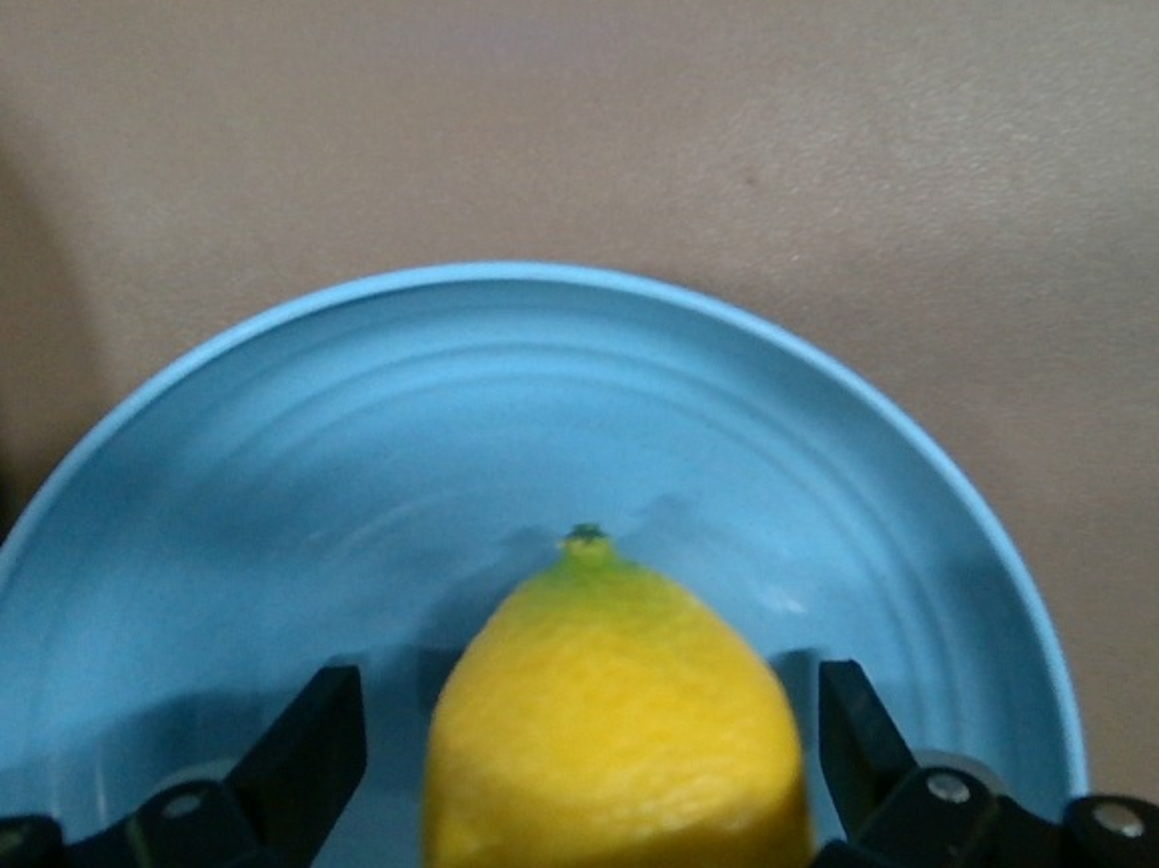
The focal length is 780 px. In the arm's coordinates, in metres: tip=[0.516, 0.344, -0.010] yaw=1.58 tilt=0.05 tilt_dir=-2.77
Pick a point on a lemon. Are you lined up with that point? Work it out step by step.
Lemon: at (617, 725)
Where the gripper would land: (593, 672)
Offset right in the image ≈ 0.008 m
Offset up in the image ≈ 0.019 m, after correcting for the viewing angle (in raw pixels, the point is below the landing spot)
Image right, in the arm's axes = (cos(yaw), sin(yaw)) = (cos(1.58), sin(1.58)) = (-0.009, 1.000)
Image up, in the arm's axes = (-sin(yaw), cos(yaw)) = (-1.000, -0.009)
Move = offset right * image right + offset up * image up = 0.008 * (-0.009, 1.000) + 0.019 * (-1.000, -0.009) = (-0.019, 0.008) m
Goal = tip + move = (0.516, 0.344) + (-0.019, 0.008) = (0.497, 0.352) m
Distance to move = sqrt((-0.019)^2 + 0.008^2) = 0.021 m
Lined up (within 0.02 m)? 0.021 >= 0.02, so no
